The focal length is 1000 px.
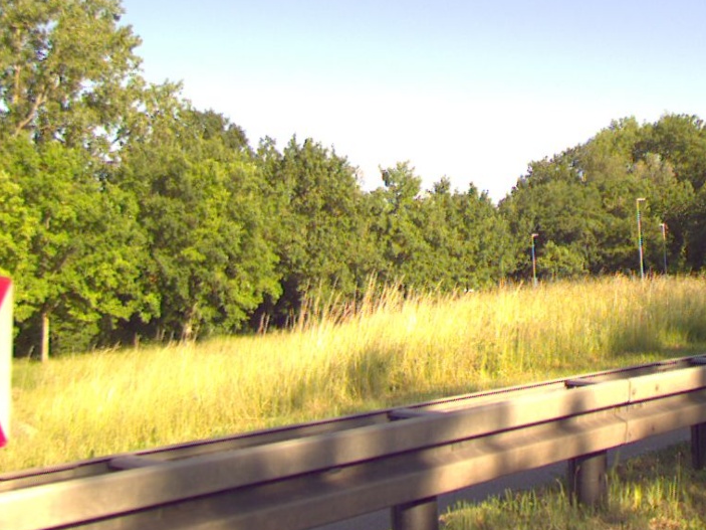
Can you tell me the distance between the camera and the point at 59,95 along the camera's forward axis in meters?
78.4

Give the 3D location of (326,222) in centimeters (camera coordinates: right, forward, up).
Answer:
(-183, 7386, 303)

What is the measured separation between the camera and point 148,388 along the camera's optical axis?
11.9 m

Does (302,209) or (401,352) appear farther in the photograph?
(302,209)

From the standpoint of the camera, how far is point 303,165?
242 feet

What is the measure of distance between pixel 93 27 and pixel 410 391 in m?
72.6

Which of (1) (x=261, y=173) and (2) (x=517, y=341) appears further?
(1) (x=261, y=173)

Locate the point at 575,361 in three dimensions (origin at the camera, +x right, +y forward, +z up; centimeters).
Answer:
(329, 1450, -135)

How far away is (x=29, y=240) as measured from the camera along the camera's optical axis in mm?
53665

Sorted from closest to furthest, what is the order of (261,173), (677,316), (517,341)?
(517,341)
(677,316)
(261,173)

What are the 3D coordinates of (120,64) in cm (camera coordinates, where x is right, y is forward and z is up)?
(-1795, 7796, 1491)

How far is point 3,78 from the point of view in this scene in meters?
79.5

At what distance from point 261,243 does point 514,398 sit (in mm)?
53896

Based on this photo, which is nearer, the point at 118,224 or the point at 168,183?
the point at 118,224

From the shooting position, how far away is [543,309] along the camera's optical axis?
1752 centimetres

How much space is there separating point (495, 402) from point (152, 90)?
7293 cm

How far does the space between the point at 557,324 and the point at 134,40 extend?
2639 inches

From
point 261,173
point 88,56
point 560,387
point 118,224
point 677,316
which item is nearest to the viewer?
point 560,387

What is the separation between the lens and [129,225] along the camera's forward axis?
196ft

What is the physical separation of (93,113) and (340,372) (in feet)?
209

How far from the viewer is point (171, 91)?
80138mm

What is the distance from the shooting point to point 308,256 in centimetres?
7252

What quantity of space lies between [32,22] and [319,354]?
72936 mm
